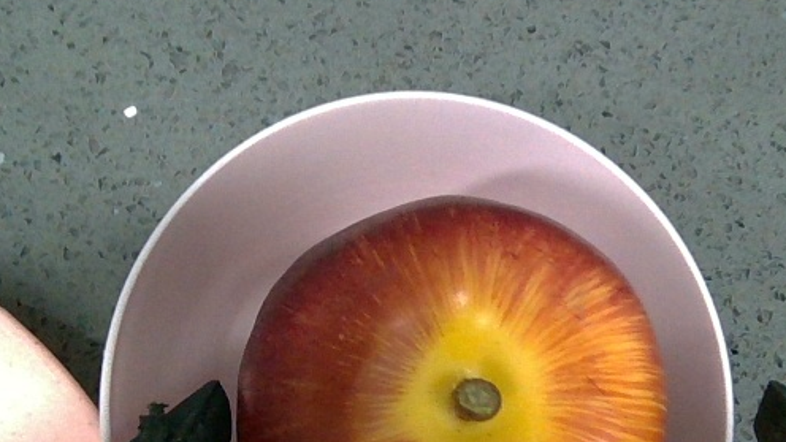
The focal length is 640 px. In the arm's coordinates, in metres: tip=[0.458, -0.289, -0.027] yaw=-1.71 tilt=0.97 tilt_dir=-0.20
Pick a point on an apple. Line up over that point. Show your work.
Apple: pixel (450, 382)
Going straight down, the gripper lands at: (490, 404)
Error right in the image ≈ -0.008 m
Error up in the image ≈ 0.000 m
Image right, in the arm's axes = (cos(yaw), sin(yaw)) = (cos(-1.71), sin(-1.71)) = (-0.139, -0.990)
Image up, in the arm's axes = (-sin(yaw), cos(yaw)) = (0.990, -0.139)
Move = error right × image right + error up × image up = -0.008 × (-0.139, -0.990) + 0.000 × (0.990, -0.139) = (0.001, 0.008) m
Target = tip + move = (0.458, -0.289) + (0.001, 0.008) = (0.459, -0.281) m
Length of the move = √(0.001² + 0.008²) = 0.008 m
Lined up already (within 0.02 m)? 0.008 < 0.02, so yes
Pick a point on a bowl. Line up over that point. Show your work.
Bowl: pixel (349, 160)
Going straight down, the gripper lands at: (490, 404)
Error right in the image ≈ -0.026 m
Error up in the image ≈ 0.057 m
Image right, in the arm's axes = (cos(yaw), sin(yaw)) = (cos(-1.71), sin(-1.71)) = (-0.139, -0.990)
Image up, in the arm's axes = (-sin(yaw), cos(yaw)) = (0.990, -0.139)
Move = error right × image right + error up × image up = -0.026 × (-0.139, -0.990) + 0.057 × (0.990, -0.139) = (0.060, 0.018) m
Target = tip + move = (0.458, -0.289) + (0.060, 0.018) = (0.518, -0.271) m
Length of the move = √(0.060² + 0.018²) = 0.063 m
Lined up already (within 0.02 m)? 0.063 ≥ 0.02, so no
